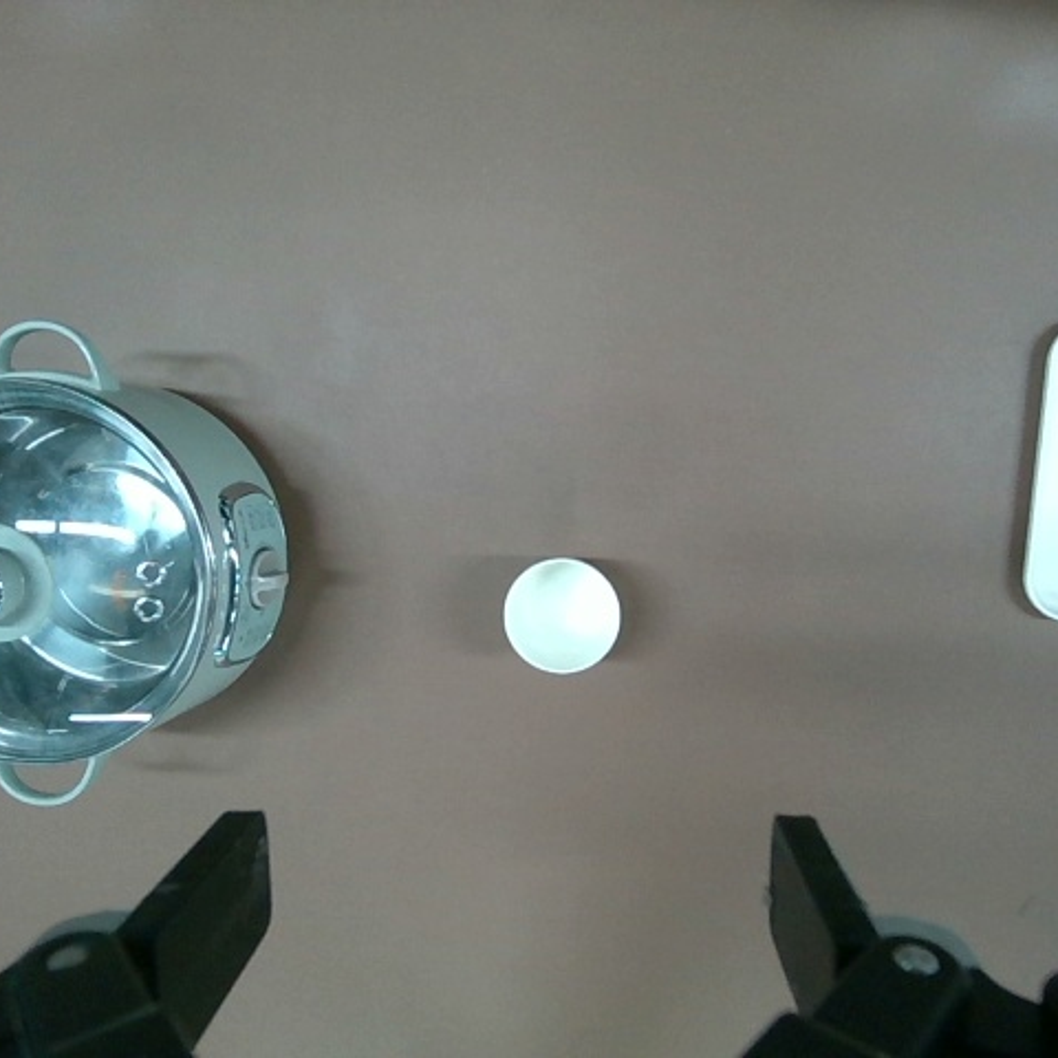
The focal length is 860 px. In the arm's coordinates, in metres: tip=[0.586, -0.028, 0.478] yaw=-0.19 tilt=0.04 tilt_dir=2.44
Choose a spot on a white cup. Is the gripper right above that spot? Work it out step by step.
White cup: pixel (563, 605)
Spot straight below the gripper: (581, 590)
Offset right in the picture ≈ -0.013 m
Offset up in the picture ≈ -0.010 m
Picture right, in the arm's axes = (cos(yaw), sin(yaw)) = (cos(-0.19), sin(-0.19)) = (0.982, -0.189)
Picture up, in the arm's axes = (-sin(yaw), cos(yaw)) = (0.189, 0.982)
Move = offset right × picture right + offset up × picture up = -0.013 × (0.982, -0.189) + (-0.010) × (0.189, 0.982) = (-0.015, -0.007) m
Goal = tip + move = (0.586, -0.028) + (-0.015, -0.007) = (0.571, -0.035) m
Distance to move = √((-0.015)² + (-0.007)²) = 0.017 m
Lined up (within 0.02 m)? 0.017 < 0.02, so yes
